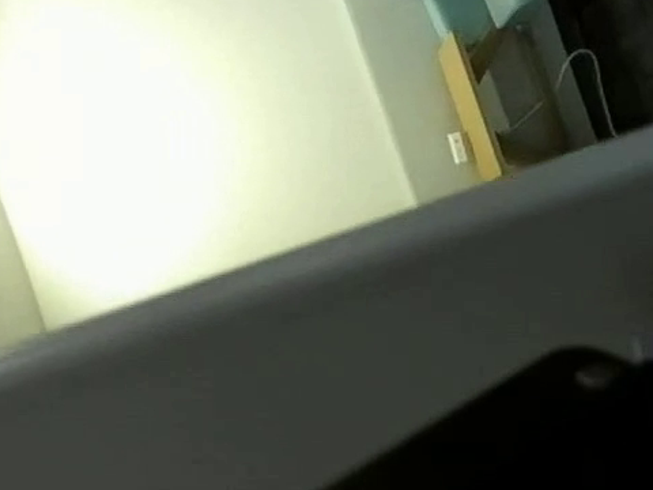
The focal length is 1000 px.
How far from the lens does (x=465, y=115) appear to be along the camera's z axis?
11.954ft

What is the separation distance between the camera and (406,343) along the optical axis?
162 millimetres

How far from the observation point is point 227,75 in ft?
12.859

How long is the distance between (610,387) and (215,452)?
0.075 meters

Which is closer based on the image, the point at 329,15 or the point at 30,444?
the point at 30,444

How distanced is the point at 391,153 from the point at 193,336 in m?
3.731

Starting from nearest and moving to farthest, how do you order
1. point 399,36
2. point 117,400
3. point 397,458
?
point 397,458
point 117,400
point 399,36

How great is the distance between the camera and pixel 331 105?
3882 mm

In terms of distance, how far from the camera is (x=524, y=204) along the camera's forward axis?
155 mm

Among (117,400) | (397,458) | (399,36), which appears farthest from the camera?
(399,36)

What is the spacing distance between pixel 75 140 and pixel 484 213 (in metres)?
3.965

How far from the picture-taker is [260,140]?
3.914m

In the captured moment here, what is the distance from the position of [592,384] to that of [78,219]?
4004 millimetres

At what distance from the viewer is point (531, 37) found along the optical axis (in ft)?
12.261

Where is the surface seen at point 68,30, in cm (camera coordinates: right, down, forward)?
(-92.9, -80.3, 398.0)

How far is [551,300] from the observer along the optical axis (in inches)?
6.30

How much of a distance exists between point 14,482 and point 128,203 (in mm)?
3879

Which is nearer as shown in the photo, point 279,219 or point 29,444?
point 29,444

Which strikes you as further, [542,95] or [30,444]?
[542,95]

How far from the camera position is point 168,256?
13.066 ft

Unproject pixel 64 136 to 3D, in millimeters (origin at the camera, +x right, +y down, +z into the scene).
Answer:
(-941, -408, 3997)

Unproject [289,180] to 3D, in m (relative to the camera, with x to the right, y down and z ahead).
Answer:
(-0.130, -0.248, 3.908)

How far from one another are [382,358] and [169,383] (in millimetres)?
32
